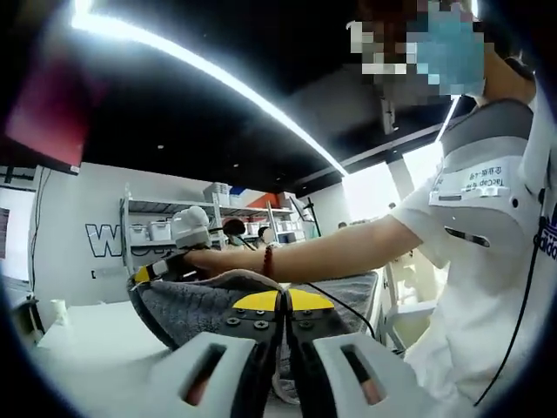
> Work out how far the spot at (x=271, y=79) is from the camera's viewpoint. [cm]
206 cm
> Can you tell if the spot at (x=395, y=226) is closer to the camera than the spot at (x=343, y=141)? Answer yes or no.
Yes
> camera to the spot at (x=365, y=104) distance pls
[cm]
282 cm
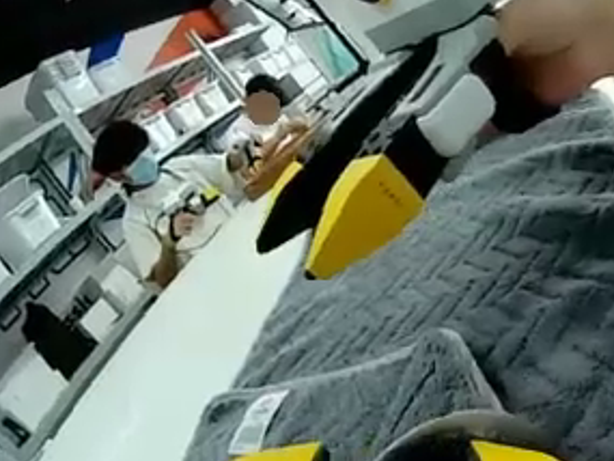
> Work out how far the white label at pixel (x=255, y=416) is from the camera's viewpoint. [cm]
27 cm
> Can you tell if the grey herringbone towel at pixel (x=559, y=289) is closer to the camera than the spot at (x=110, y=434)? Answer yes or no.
Yes
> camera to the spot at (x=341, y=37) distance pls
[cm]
201 cm
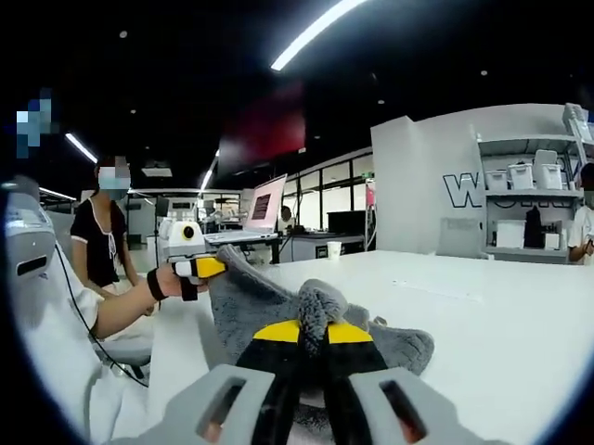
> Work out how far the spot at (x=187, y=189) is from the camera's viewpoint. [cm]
563 cm
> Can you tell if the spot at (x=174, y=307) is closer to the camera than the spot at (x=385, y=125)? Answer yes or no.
Yes
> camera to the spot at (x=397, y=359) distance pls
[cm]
18 cm
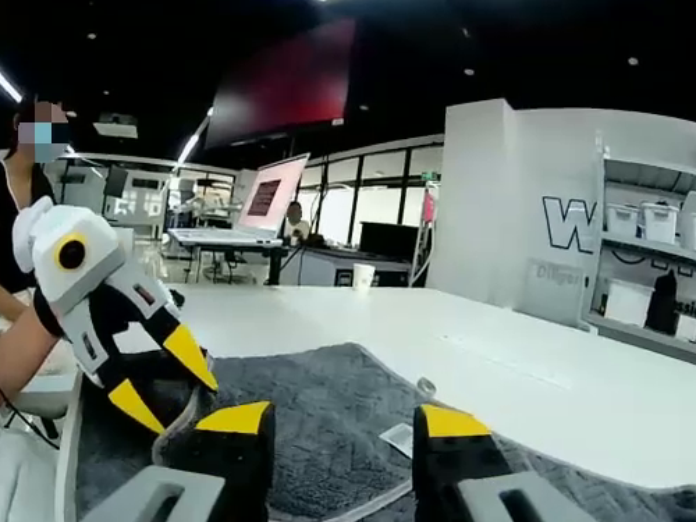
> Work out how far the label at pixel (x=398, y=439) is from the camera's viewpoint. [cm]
20 cm
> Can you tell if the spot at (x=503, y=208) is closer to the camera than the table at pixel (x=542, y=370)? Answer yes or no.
No
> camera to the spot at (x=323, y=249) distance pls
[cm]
284 cm
